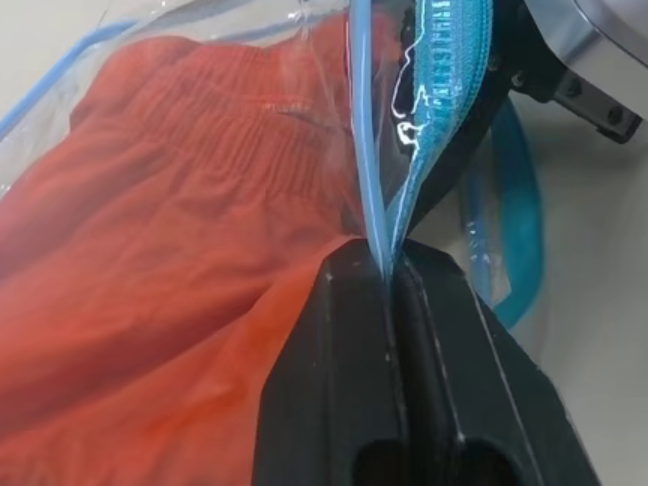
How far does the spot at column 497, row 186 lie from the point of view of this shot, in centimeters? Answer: I'd estimate 21.0 centimeters.
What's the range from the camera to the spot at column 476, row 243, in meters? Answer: 0.199 meters.
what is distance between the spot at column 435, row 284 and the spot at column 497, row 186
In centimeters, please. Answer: They're about 14.5 centimeters apart.
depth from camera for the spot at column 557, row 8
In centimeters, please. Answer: Close to 11.6 centimeters.
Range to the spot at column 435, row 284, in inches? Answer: Maybe 3.0 inches.
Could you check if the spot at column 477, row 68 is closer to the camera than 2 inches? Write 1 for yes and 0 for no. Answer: 0
